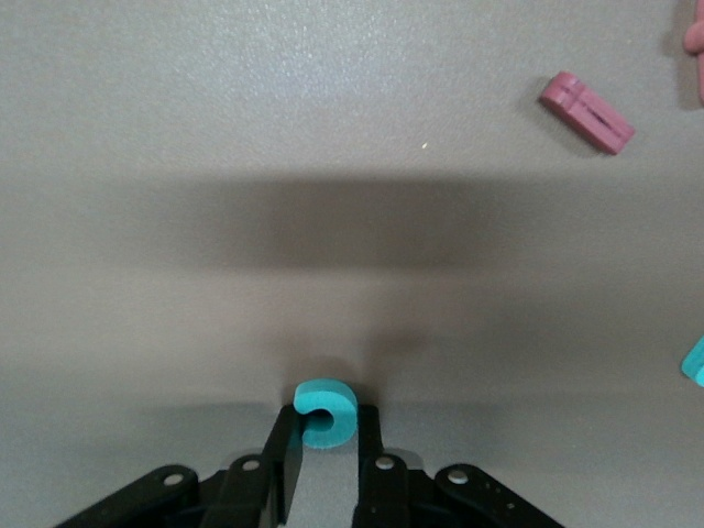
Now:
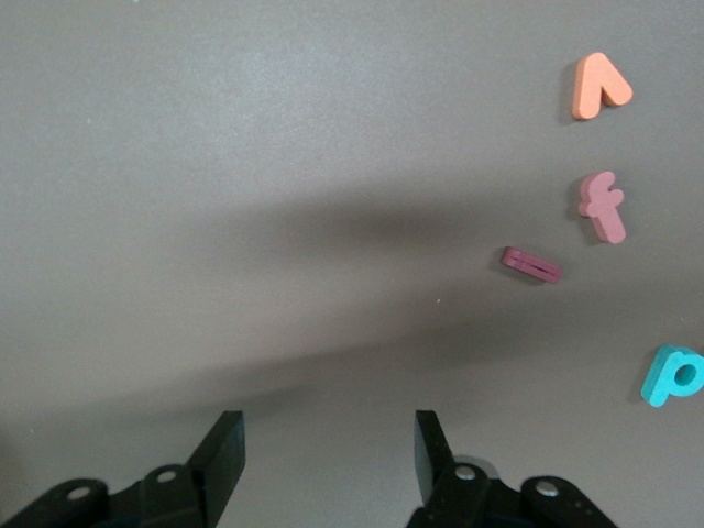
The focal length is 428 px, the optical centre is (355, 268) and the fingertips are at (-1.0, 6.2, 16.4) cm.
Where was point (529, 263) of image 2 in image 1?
[586, 104]
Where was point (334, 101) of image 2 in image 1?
out of view
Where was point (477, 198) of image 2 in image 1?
out of view
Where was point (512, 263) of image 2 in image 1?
[559, 97]
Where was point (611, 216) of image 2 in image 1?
out of view
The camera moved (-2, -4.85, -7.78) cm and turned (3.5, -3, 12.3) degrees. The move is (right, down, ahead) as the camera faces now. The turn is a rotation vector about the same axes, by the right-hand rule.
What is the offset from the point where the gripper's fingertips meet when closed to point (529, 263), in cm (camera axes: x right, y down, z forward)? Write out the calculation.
In image 1: (586, 104)
Lens distortion: small
With the camera's turn undone = (586, 104) rotated by (-3.5, 3, -12.3) degrees = (571, 82)
Shift in y = 82 - 263 = -181 px
Pixels from centre = 82 - 268 = -186 px
Depth = (focal length * move down - pixels from centre * move ahead) / shift = (428 * (-4.85) - (-186) * (-7.78)) / (-181) = (-2075.8 - 1447.08) / (-181) = -3522.88 / (-181) = 19.5 cm
Right of the camera = (x - centre x) * depth / focal length = (529 - 355) * 19.5 / 428 = 7.9 cm
Down from the camera = (y - centre y) * depth / focal length = (263 - 268) * 19.5 / 428 = -0.2 cm
Offset = (right, down, depth) - fingertips = (7.9, -0.2, 19.5) - (-1.0, 6.2, 16.4) = (8.9, -6.4, 3.1) cm
Between the fingers? no
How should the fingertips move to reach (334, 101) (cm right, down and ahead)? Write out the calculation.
In image 1: out of view, so can't triangulate
Depth by eye ≈ 18.0 cm
Right of the camera = (x - centre x) * depth / focal length = (334 - 355) * 18.0 / 428 = -0.9 cm
Down from the camera = (y - centre y) * depth / focal length = (101 - 268) * 18.0 / 428 = -7.0 cm
Offset = (right, down, depth) - fingertips = (-0.9, -7.0, 18.0) - (-1.0, 6.2, 16.4) = (0.1, -13.2, 1.6) cm
Between the fingers? no
